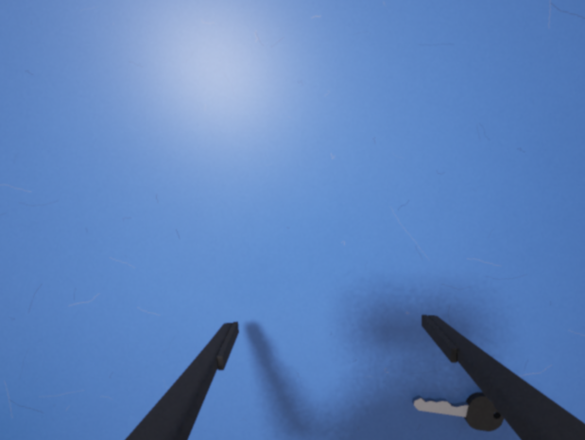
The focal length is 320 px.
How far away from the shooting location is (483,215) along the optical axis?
0.162 m

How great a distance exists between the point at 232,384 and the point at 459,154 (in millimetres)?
170

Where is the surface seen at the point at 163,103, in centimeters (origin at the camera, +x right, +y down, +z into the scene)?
(-6.4, -5.7, 16.0)

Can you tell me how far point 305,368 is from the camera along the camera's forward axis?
175 mm

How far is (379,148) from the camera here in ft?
0.523

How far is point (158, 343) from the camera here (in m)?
0.176

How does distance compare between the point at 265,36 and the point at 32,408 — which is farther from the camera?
the point at 32,408

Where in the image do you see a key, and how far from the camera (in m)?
[470,410], 0.171 m

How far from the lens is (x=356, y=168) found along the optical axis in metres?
0.161

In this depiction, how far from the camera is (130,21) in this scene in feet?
0.512

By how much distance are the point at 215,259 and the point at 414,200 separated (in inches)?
4.21

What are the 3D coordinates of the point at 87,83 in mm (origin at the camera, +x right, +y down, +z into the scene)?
(-101, -67, 160)

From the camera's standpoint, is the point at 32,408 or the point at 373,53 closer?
the point at 373,53

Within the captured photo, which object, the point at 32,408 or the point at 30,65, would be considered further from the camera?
the point at 32,408

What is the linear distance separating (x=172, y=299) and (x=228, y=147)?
86mm

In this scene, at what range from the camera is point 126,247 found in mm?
170

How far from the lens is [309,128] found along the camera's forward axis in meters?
0.159

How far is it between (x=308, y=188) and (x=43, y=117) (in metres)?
0.137
